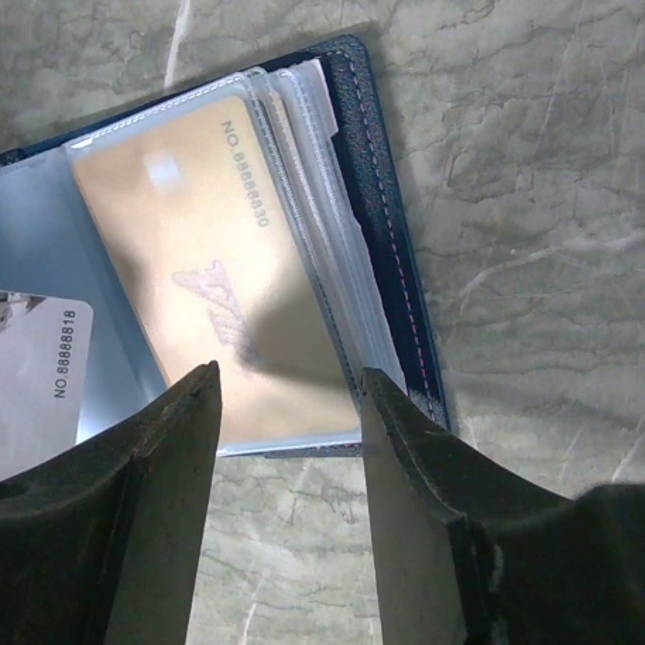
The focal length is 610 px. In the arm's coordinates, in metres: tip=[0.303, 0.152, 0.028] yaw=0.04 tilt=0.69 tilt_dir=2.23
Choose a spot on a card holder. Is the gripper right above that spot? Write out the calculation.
Card holder: pixel (360, 137)
Spot straight below the gripper: (299, 370)
Offset right in the image: about 0.011 m
Offset up in the image: about 0.057 m
Image right, in the arm's axes = (cos(yaw), sin(yaw)) = (cos(0.04), sin(0.04)) = (0.999, 0.040)
Image up, in the arm's axes = (-sin(yaw), cos(yaw)) = (-0.040, 0.999)
Move = offset right * image right + offset up * image up = 0.011 * (0.999, 0.040) + 0.057 * (-0.040, 0.999) = (0.009, 0.057) m
Goal = tip + move = (0.303, 0.152) + (0.009, 0.057) = (0.312, 0.209) m
Distance to move = sqrt(0.009^2 + 0.057^2) = 0.058 m
Lined up (within 0.02 m)? 0.058 >= 0.02, so no
